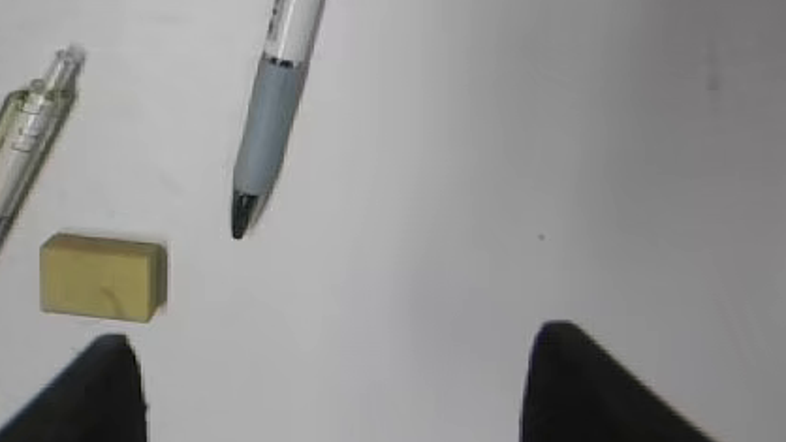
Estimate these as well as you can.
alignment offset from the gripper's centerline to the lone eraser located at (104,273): 64 mm to the left, then 54 mm down
